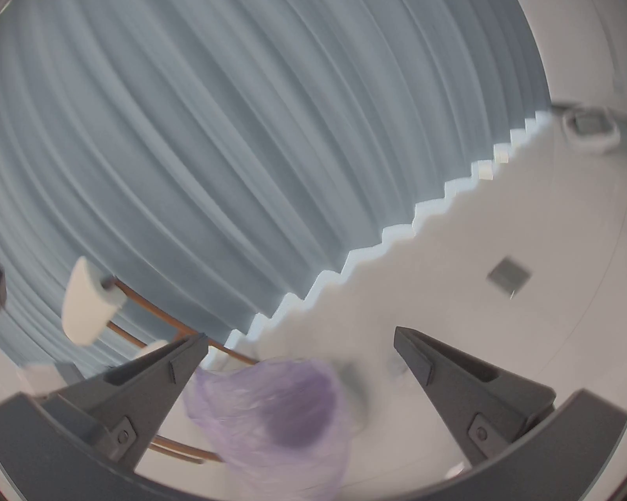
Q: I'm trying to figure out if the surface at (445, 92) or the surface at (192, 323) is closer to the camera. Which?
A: Going with the surface at (445, 92).
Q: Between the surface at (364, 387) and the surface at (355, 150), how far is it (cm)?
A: Roughly 81.7 centimeters.
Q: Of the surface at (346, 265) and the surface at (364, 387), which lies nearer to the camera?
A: The surface at (364, 387) is nearer the lens.
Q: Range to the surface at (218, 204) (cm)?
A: Maybe 63.2 centimeters.
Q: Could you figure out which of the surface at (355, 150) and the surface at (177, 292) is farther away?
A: It would be the surface at (177, 292).
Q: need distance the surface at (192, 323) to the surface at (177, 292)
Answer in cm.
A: 20.7 centimeters or so.
